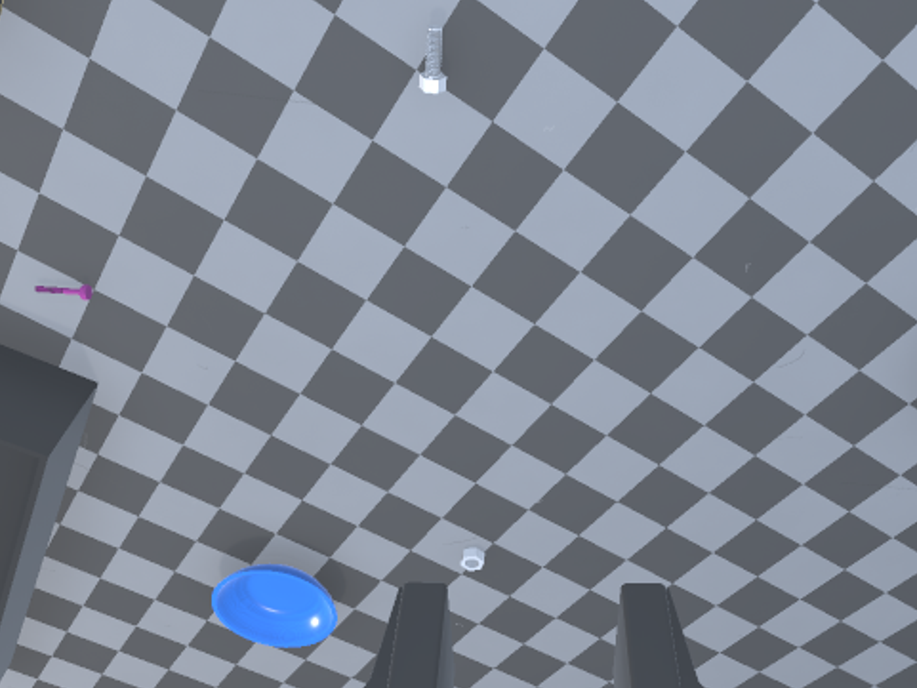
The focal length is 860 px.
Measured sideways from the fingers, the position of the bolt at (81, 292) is 21 cm left.
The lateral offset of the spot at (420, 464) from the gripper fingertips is 6 cm left.
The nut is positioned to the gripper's left.
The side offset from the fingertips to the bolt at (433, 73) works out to 4 cm left.
